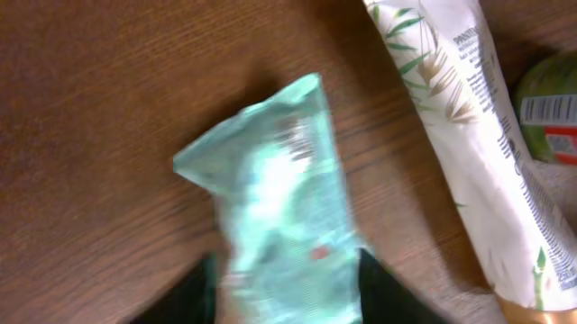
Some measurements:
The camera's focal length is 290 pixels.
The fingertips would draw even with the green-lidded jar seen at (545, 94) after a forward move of 8.5 cm.
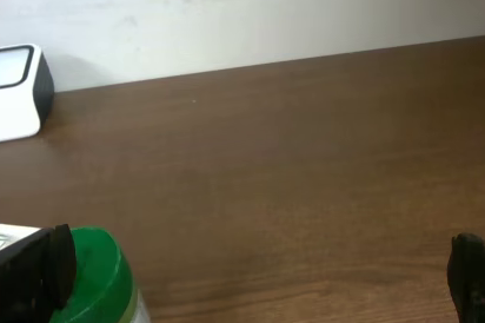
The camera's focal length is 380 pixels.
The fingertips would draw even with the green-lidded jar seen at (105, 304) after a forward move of 6.0 cm.
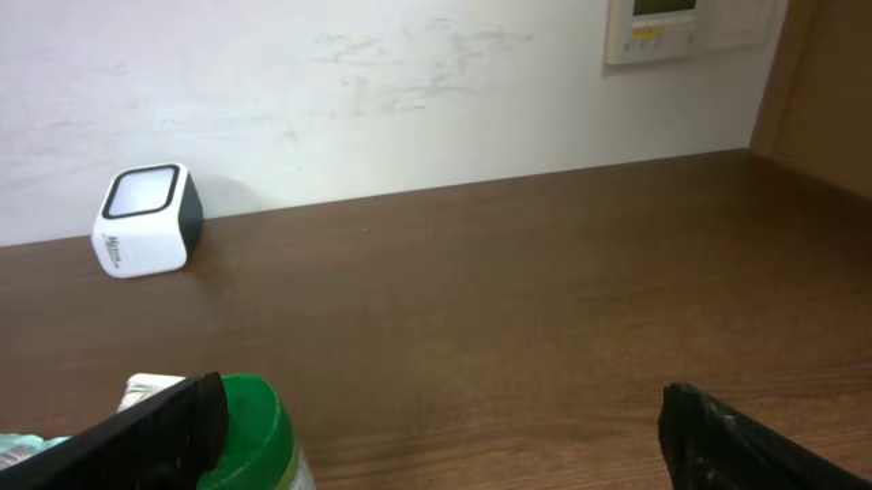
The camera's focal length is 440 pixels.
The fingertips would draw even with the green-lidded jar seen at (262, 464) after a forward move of 6.0 cm.
